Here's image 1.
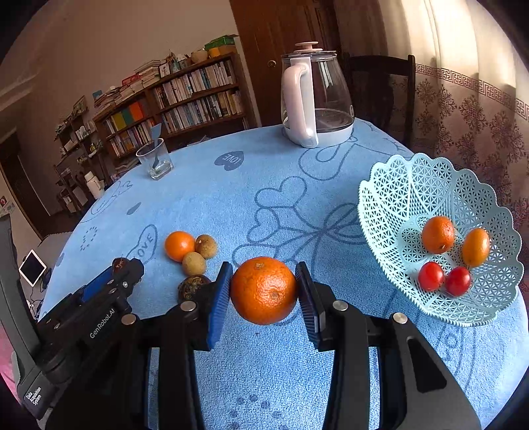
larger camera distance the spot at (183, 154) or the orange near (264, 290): spot at (183, 154)
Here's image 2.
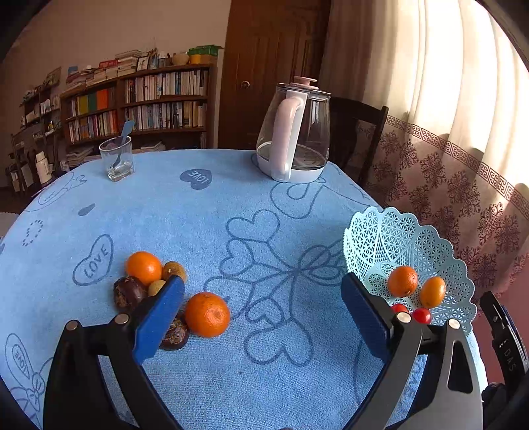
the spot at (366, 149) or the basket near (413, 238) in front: basket near (413, 238)
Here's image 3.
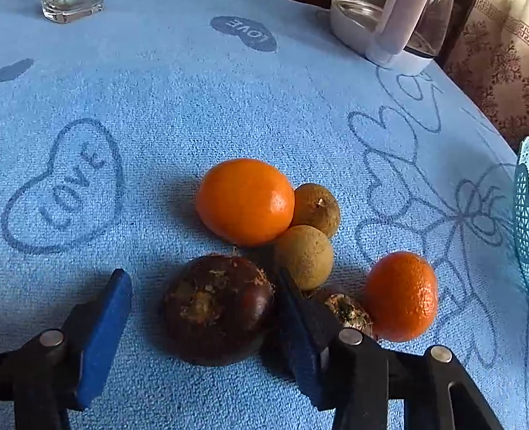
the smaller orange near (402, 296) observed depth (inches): 4.8
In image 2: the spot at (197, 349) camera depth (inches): 5.7
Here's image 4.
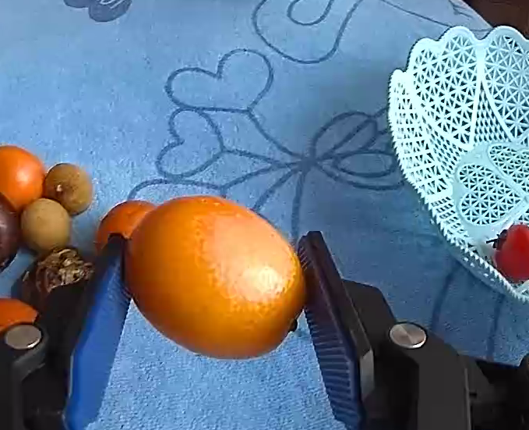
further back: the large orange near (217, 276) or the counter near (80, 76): counter
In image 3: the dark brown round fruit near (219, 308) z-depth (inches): 3.9
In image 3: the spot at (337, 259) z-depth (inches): 6.2
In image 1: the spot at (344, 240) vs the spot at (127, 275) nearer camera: spot at (127, 275)
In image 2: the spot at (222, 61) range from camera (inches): 51.1
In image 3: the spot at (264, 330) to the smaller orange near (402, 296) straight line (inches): 2.4
